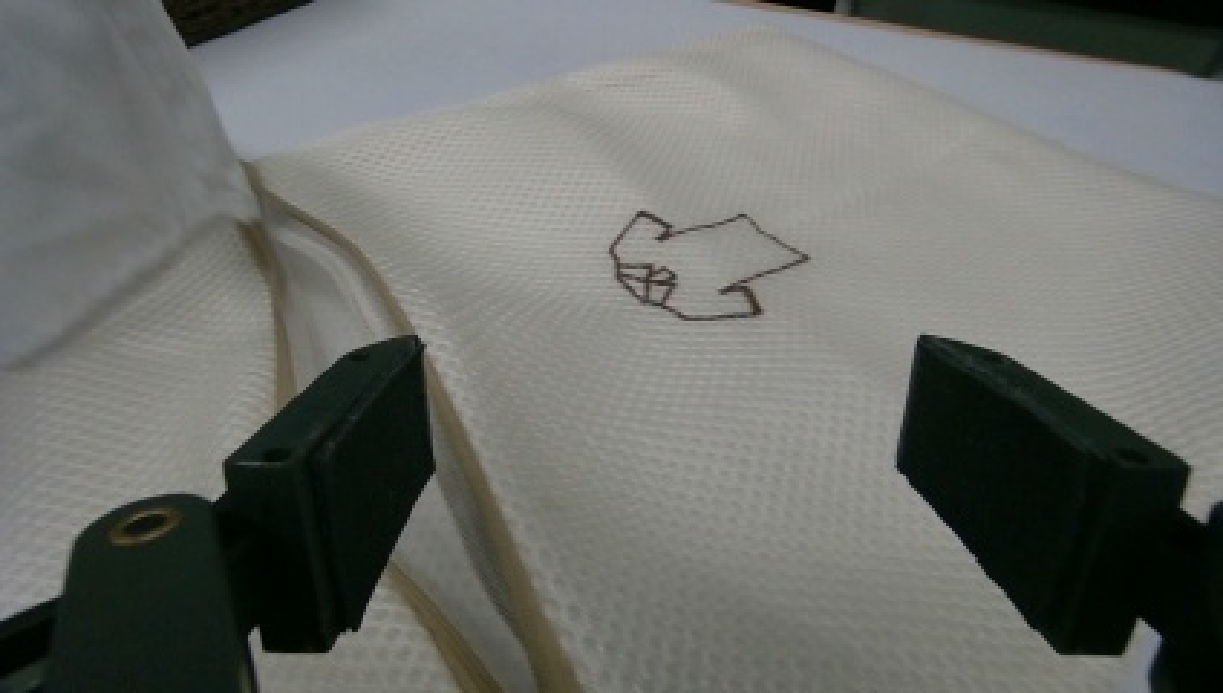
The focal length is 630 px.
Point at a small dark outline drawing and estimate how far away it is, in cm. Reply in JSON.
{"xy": [702, 264], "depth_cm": 21.2}
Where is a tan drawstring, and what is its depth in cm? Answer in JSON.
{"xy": [471, 460], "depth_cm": 14.0}
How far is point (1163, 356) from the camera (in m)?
0.19
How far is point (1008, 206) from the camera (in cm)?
24.3
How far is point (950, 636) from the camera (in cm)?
12.6
